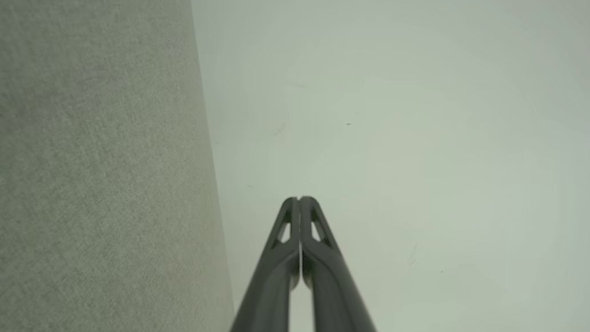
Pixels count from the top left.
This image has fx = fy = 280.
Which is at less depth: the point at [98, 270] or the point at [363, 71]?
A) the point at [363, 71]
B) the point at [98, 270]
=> B
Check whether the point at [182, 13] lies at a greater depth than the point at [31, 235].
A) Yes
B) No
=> A
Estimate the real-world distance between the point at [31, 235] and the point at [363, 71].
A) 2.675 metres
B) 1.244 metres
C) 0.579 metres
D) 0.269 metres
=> C
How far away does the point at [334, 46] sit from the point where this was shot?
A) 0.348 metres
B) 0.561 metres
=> B
